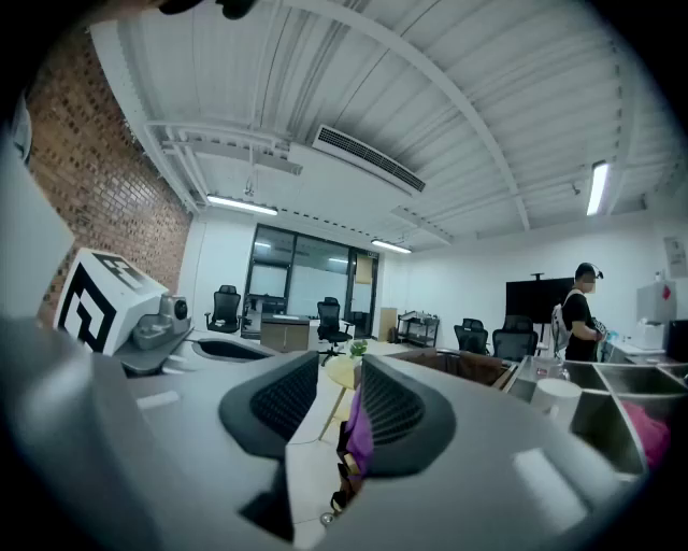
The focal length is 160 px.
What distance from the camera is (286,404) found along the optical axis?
60 millimetres

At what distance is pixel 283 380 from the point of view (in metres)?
0.06

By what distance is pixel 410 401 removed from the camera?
0.196 ft

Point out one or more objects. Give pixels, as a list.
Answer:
- cloth (357,436)
- person (579,313)

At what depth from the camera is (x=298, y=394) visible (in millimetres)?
69
